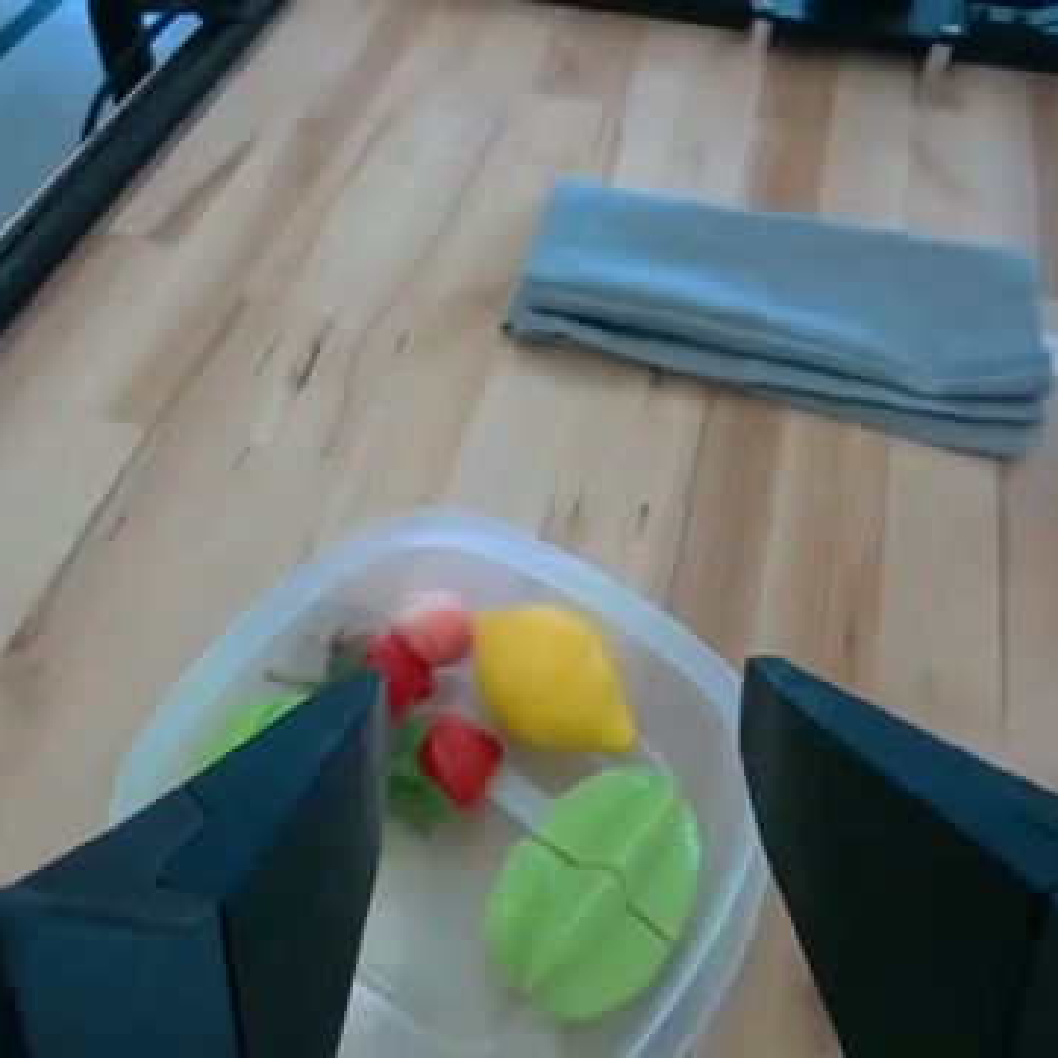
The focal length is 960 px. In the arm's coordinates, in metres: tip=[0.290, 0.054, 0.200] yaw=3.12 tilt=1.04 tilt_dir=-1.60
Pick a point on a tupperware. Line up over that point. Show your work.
Tupperware: pixel (439, 918)
Going straight down, the gripper lands: below the image
Error right in the image: about -0.016 m
Error up in the image: about 0.040 m
Image right, in the arm's axes = (cos(yaw), sin(yaw)) = (cos(3.12), sin(3.12)) = (-1.000, 0.022)
Image up, in the arm's axes = (-sin(yaw), cos(yaw)) = (-0.022, -1.000)
Move = error right * image right + error up * image up = -0.016 * (-1.000, 0.022) + 0.040 * (-0.022, -1.000) = (0.015, -0.040) m
Target = tip + move = (0.290, 0.054) + (0.015, -0.040) = (0.305, 0.014) m
Length of the move = sqrt(0.015^2 + (-0.040)^2) = 0.043 m
Already lined up (within 0.02 m)? 0.043 >= 0.02, so no
